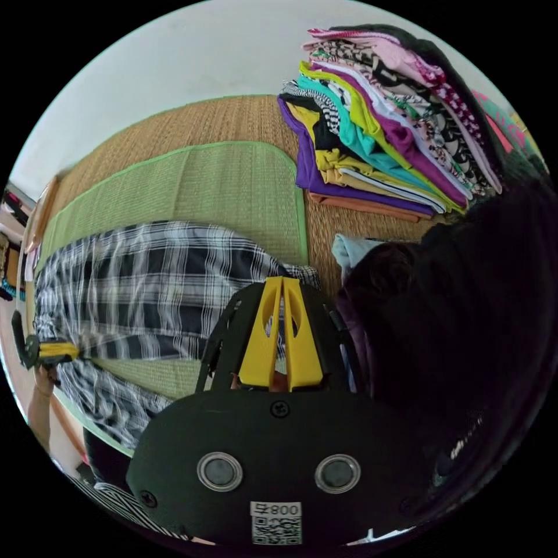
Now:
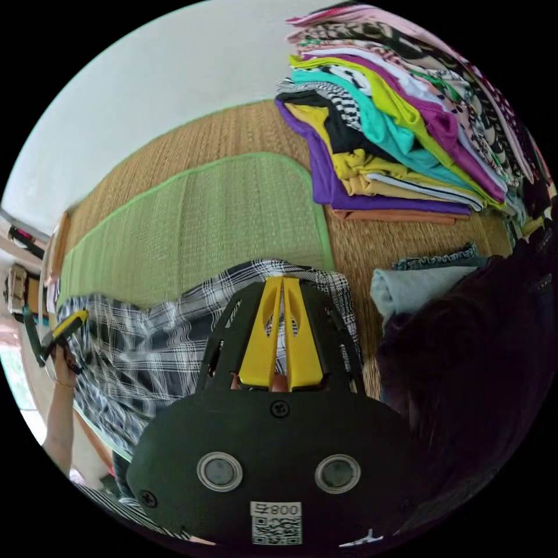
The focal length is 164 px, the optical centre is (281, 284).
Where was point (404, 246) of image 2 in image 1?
[368, 232]
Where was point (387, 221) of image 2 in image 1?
[356, 210]
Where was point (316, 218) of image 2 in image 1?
[296, 200]
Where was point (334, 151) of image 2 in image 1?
[317, 148]
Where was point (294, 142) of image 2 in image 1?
[288, 136]
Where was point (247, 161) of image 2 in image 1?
[244, 147]
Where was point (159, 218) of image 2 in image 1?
[157, 186]
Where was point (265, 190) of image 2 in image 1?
[257, 173]
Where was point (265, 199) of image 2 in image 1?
[256, 180]
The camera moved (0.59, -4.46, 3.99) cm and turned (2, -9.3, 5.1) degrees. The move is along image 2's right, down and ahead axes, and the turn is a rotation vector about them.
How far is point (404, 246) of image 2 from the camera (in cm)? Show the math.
In image 1: (368, 232)
Lens distortion: too large to triangulate
Estimated depth ≈ 20.4 cm
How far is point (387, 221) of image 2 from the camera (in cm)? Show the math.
In image 1: (356, 210)
Lens distortion: too large to triangulate
Estimated depth ≈ 21.2 cm
